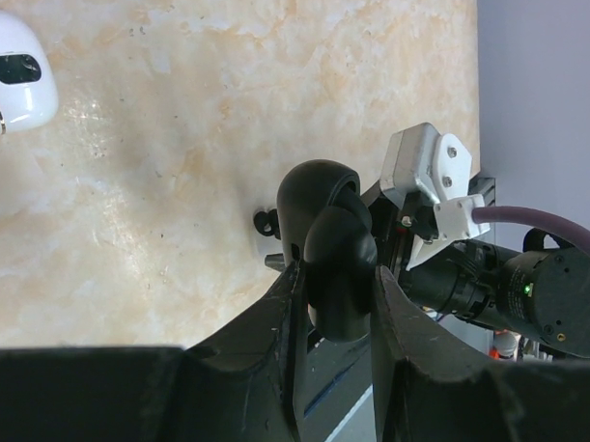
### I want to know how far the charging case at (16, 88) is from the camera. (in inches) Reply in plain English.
The estimated depth of the charging case at (16, 88) from the camera is 8.0in.

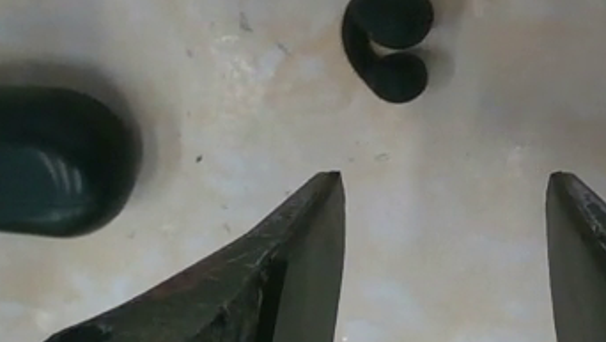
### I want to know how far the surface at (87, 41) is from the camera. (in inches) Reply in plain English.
The estimated depth of the surface at (87, 41) from the camera is 8.3in.

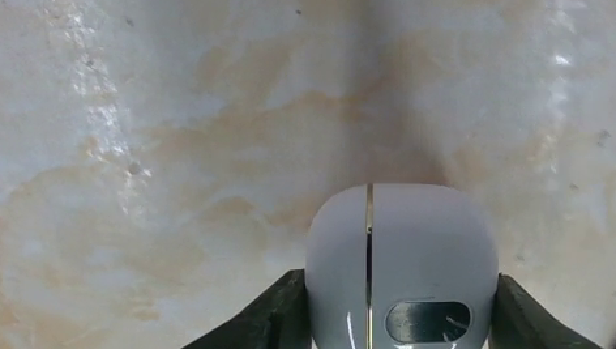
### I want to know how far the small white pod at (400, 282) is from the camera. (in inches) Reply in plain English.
The estimated depth of the small white pod at (400, 282) from the camera is 4.6in.

